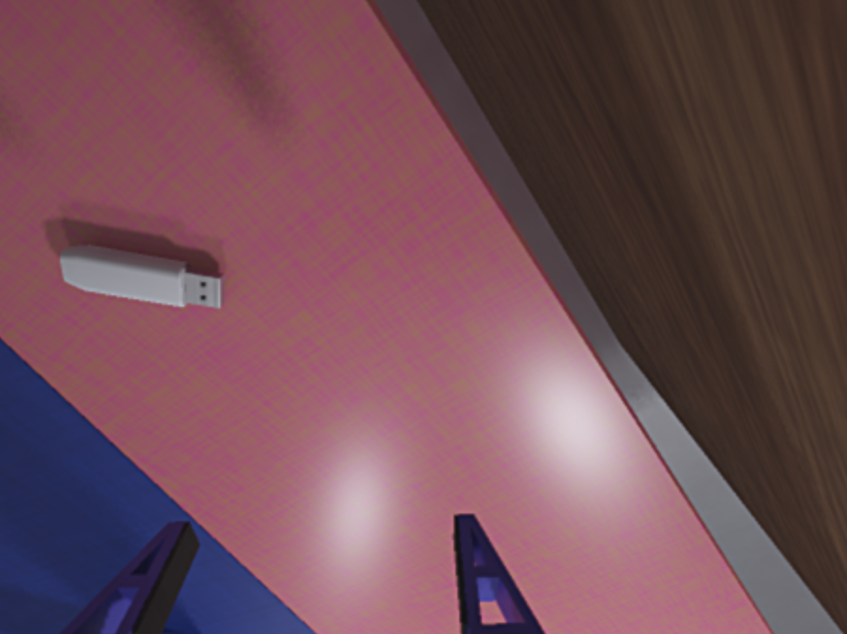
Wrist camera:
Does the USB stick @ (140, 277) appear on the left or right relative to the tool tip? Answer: left
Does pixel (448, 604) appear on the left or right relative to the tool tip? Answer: right
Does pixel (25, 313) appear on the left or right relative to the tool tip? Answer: left
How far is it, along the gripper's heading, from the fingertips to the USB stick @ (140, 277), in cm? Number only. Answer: 6.7
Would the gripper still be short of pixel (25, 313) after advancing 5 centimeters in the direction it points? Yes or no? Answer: Yes
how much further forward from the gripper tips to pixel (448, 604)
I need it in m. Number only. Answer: 0.072
